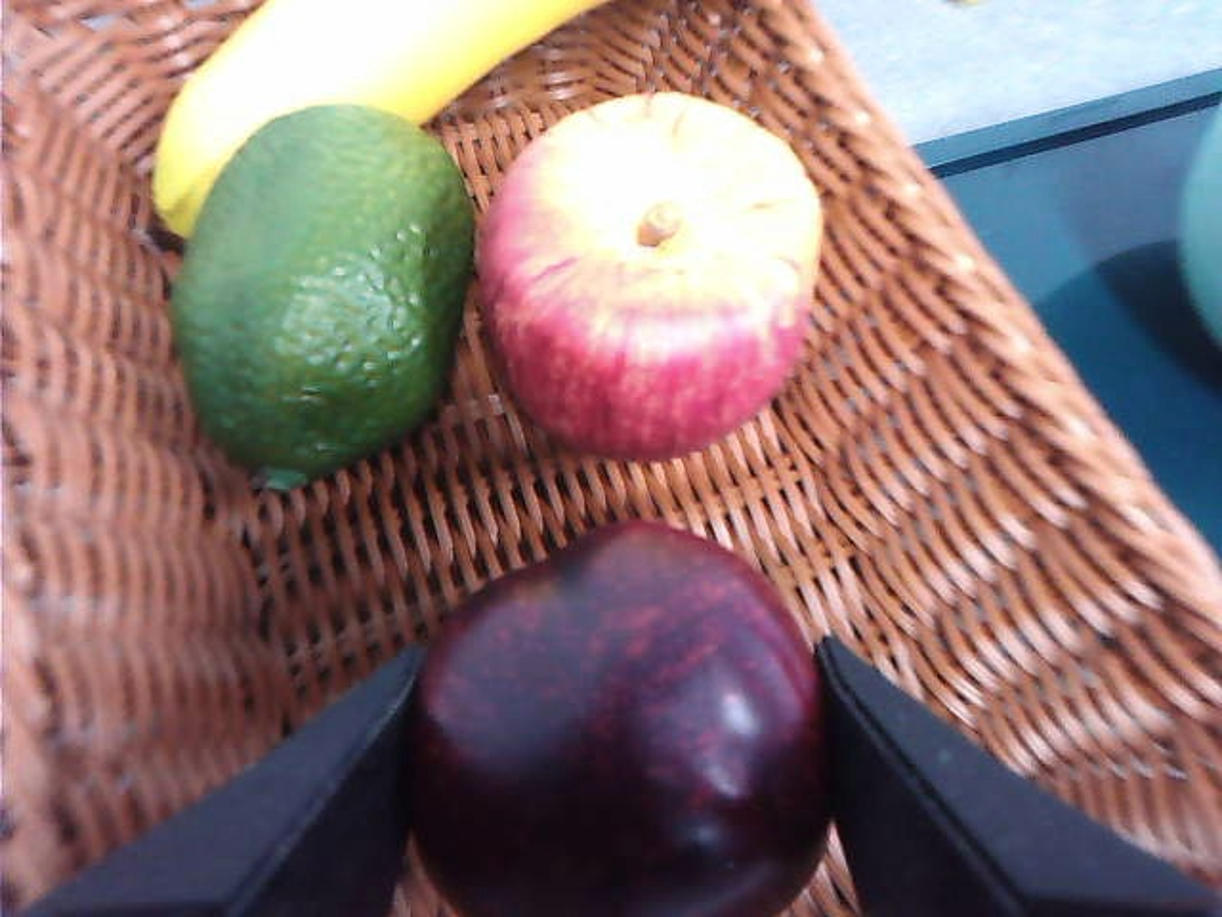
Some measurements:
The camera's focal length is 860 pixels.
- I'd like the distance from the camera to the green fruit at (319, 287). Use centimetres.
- The depth of the green fruit at (319, 287) is 16.4 centimetres.
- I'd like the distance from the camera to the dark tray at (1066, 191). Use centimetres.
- The depth of the dark tray at (1066, 191) is 27.2 centimetres.
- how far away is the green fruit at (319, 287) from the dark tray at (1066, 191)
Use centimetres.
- The direct distance between the dark tray at (1066, 191) and the green fruit at (319, 287) works out to 22.9 centimetres.
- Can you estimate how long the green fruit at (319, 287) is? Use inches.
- The physical length of the green fruit at (319, 287) comes to roughly 3.1 inches.
